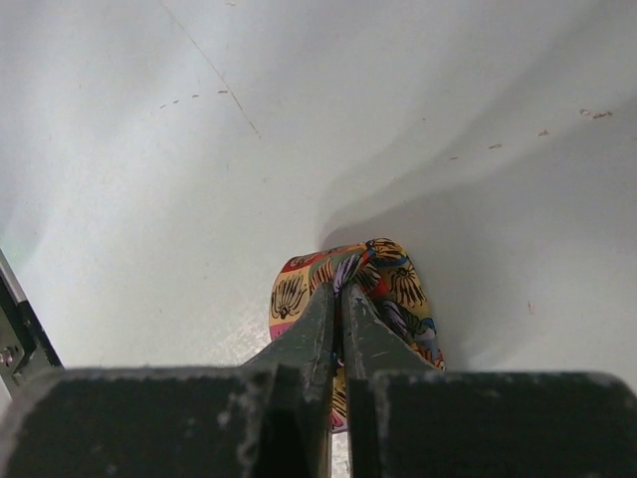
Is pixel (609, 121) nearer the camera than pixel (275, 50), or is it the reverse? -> Pixel (609, 121).
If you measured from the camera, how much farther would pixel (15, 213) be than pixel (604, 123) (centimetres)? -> 24.5 cm.
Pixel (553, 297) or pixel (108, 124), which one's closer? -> Pixel (553, 297).
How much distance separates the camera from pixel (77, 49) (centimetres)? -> 26.6 cm.
